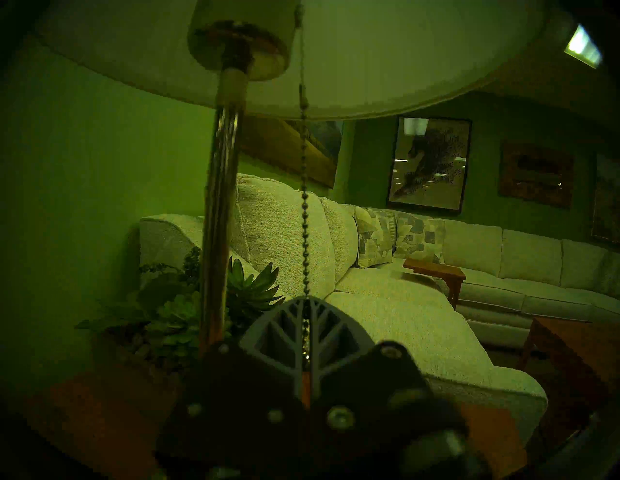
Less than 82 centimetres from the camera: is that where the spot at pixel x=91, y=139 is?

yes

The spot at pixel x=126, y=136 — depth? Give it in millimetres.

519

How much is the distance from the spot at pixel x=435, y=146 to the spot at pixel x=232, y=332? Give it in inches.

110.2

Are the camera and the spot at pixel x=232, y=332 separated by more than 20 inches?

no

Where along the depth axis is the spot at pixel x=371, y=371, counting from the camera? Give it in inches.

2.7

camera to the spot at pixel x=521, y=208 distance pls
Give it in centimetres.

211.0

